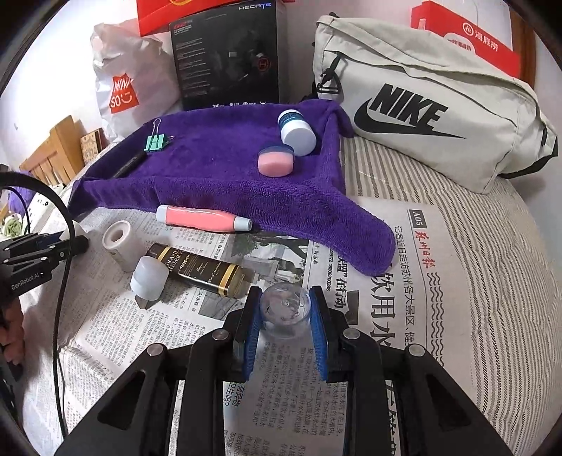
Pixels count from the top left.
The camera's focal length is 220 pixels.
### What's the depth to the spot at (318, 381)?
Somewhere near 9.2 cm.

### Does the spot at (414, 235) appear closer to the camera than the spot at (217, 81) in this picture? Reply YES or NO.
YES.

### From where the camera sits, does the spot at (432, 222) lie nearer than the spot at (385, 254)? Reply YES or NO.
NO.

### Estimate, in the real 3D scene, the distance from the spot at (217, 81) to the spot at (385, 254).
Approximately 40.4 cm.

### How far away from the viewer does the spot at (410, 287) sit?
12.3 cm.

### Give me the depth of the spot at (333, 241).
I'd estimate 13.9 cm.

